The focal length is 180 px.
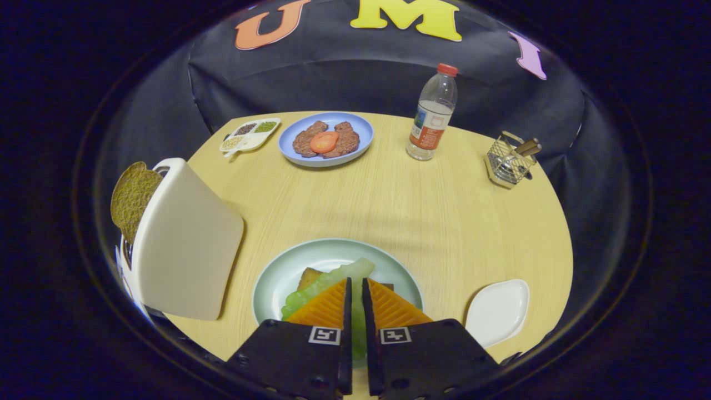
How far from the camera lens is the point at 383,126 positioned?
17.01 inches

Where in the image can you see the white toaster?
(186,244)

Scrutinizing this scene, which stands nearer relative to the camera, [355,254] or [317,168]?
[355,254]

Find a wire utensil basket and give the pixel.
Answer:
[508,163]

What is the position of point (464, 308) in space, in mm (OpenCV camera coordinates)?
(144, 167, 172)

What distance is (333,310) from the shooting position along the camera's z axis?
88 millimetres

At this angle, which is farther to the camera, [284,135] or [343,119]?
[343,119]

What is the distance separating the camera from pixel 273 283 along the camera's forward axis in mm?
180

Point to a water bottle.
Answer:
[431,114]

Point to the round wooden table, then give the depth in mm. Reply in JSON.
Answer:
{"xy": [422, 216], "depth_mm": 269}

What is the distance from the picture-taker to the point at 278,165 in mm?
334

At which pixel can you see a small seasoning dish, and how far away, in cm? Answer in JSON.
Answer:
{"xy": [250, 134], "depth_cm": 37.9}

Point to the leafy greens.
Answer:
(326, 281)

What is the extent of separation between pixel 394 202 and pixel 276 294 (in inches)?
9.11

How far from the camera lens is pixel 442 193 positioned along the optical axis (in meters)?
0.30

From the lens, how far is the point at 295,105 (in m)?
0.55

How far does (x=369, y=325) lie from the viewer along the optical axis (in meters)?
0.07

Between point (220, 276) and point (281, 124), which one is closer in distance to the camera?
point (220, 276)

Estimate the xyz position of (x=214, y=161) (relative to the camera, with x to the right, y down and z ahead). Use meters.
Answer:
(-0.397, -0.130, 0.348)

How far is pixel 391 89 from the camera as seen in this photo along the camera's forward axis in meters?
0.49

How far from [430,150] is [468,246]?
0.22m

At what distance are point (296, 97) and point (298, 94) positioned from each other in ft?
0.06

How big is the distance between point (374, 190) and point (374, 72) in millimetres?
493
